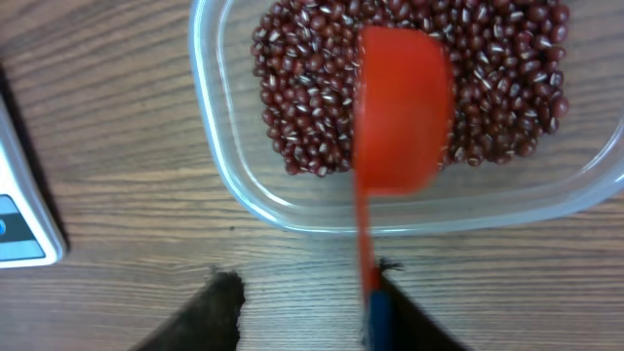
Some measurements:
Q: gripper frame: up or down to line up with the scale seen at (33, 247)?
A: down
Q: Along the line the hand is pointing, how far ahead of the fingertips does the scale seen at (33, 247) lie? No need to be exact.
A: 12 centimeters
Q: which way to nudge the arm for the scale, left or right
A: left
